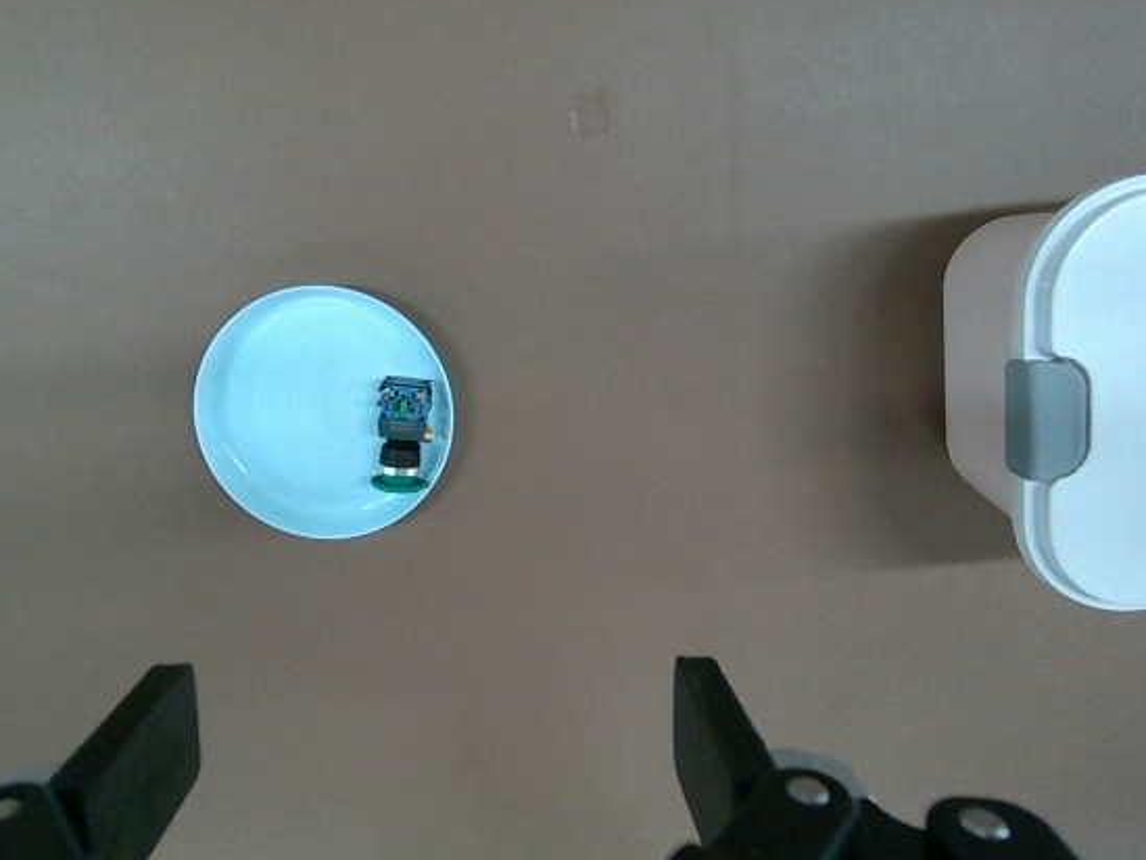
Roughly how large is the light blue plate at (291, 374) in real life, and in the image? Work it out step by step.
Physical size ≈ 18.2 cm
Opposite edges: (195, 412), (451, 412)
Apparent size = 451 − 195 = 256 px
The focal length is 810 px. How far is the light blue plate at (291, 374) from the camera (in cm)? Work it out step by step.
Depth = focal length × physical size / apparent size = 810 × 18.2 / 256 = 57.6 cm
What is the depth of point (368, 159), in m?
0.551
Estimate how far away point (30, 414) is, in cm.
59.2
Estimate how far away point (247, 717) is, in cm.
63.2
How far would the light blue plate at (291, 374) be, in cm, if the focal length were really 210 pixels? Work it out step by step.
Depth = focal length × physical size / apparent size = 210 × 18.2 / 256 = 14.9 cm
